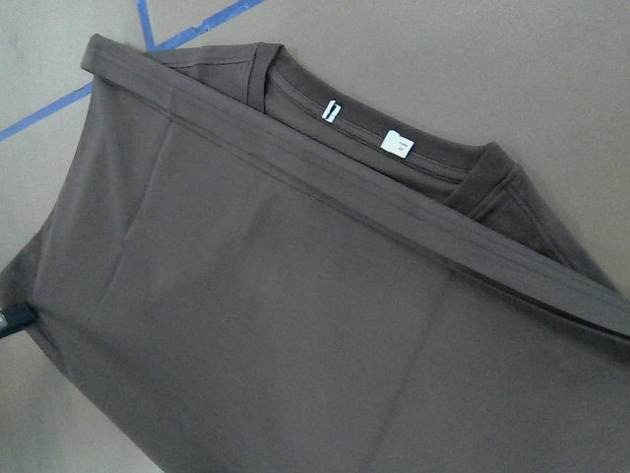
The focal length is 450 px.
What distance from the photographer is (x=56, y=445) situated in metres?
0.47

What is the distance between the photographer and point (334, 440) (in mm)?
327

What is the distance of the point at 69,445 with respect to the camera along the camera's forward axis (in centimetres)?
45.8

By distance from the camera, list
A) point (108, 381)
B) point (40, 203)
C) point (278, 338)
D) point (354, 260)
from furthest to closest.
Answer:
point (40, 203) > point (108, 381) > point (278, 338) > point (354, 260)

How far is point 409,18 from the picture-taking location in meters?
0.29

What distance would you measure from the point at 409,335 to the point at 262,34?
24.2 centimetres

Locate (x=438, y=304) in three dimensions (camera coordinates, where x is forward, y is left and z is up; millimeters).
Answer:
(295, -79, -45)

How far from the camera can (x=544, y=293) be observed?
0.874 feet

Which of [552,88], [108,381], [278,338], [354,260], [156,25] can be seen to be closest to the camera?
[552,88]

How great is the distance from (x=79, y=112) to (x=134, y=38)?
0.303 ft

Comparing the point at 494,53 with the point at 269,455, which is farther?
the point at 269,455

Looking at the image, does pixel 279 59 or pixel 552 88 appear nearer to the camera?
pixel 552 88

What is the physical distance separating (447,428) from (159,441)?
0.25 m

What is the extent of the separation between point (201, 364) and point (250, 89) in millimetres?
224

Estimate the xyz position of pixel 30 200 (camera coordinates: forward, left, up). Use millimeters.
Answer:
(467, 294, 35)

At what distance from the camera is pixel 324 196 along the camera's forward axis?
1.066 feet

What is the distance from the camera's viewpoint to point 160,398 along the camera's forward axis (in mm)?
397

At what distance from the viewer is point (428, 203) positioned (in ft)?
0.96

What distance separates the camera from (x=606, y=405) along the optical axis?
25.8 cm

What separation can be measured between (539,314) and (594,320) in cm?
2.8

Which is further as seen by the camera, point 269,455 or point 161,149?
point 161,149

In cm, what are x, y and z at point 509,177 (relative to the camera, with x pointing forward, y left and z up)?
(27.5, -11.6, 3.4)

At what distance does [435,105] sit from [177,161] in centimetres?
21.2
